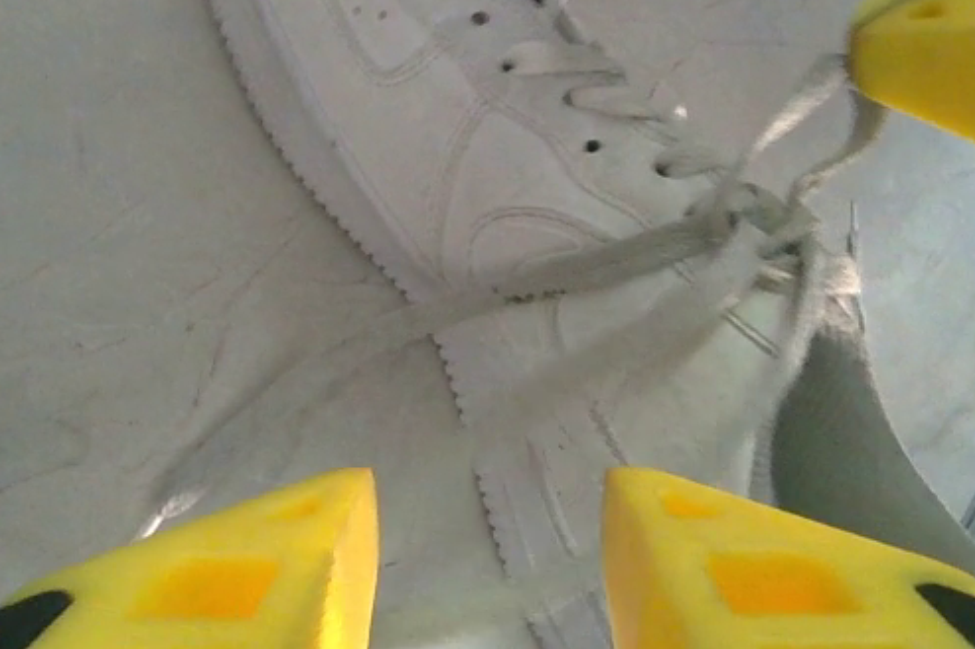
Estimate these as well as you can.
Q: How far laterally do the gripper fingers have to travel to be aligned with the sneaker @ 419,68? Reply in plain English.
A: It's 15 mm left.
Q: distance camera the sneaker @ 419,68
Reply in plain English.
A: Its depth is about 174 mm.
